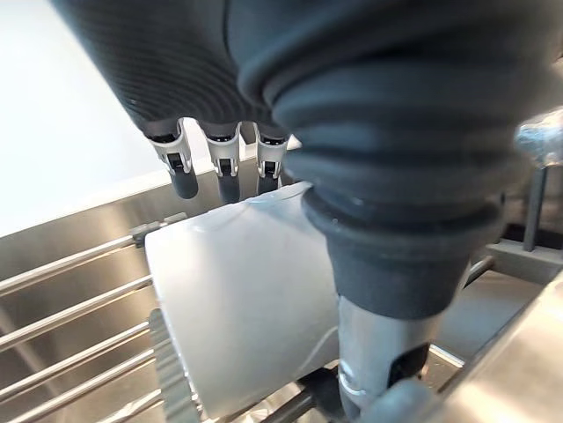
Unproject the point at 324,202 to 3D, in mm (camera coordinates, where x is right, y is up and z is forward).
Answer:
(8, 4, 63)

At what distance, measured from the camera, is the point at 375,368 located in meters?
0.075

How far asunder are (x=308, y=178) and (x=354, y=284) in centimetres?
2.8

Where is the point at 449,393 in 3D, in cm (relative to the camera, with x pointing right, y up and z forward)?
(7.0, -7.5, 11.5)

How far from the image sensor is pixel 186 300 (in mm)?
80

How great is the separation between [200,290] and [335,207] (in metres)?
0.049

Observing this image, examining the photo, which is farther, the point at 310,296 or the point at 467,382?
the point at 467,382

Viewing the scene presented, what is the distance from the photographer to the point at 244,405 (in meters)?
0.084

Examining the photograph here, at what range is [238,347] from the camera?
8.1 cm

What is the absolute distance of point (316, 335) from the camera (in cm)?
8.5

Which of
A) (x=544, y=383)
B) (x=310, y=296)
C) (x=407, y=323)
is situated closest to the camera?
(x=407, y=323)

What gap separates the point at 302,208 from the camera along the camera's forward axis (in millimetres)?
71

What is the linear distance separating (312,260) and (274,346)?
0.029 m

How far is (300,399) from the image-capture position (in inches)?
3.62

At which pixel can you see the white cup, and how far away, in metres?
(242, 303), 0.083 metres

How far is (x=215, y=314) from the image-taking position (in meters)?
0.080

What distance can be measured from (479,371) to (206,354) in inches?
4.86

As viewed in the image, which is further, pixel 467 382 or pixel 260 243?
pixel 467 382
